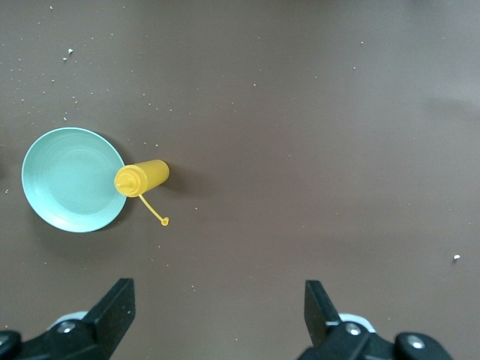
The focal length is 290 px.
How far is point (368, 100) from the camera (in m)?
0.54
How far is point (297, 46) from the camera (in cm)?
52.6
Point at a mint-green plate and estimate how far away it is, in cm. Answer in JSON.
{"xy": [70, 166], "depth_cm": 55.3}
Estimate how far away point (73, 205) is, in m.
0.56
